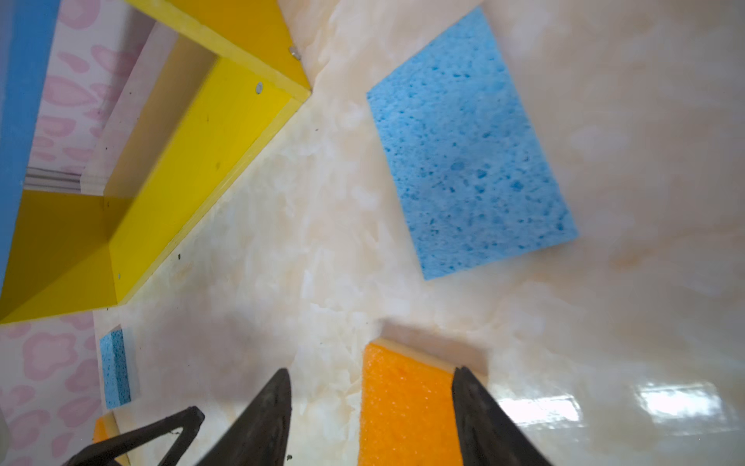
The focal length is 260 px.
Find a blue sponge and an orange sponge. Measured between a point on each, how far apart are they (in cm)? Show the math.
Blue sponge: pixel (482, 202), depth ≈ 13.3 cm
Orange sponge: pixel (407, 416), depth ≈ 14.9 cm
Difference in the image plane ≈ 11.8 cm
Depth difference = 14.9 - 13.3 = 1.6 cm
Straight-line distance = √(difference in the image plane² + depth difference²) = √(11.8² + 1.6²) = 11.9 cm
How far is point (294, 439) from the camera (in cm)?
22.9
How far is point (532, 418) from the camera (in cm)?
13.4
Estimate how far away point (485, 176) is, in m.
0.132
